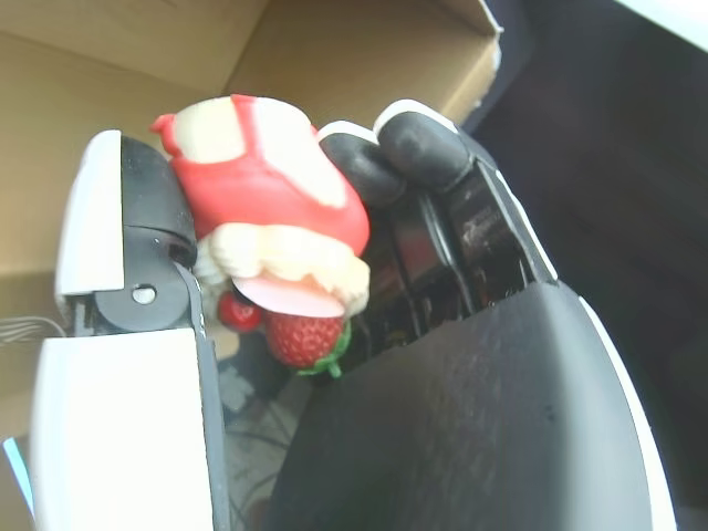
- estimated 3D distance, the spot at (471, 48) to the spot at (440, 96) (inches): 1.1
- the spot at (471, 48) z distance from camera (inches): 7.3
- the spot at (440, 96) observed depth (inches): 7.6
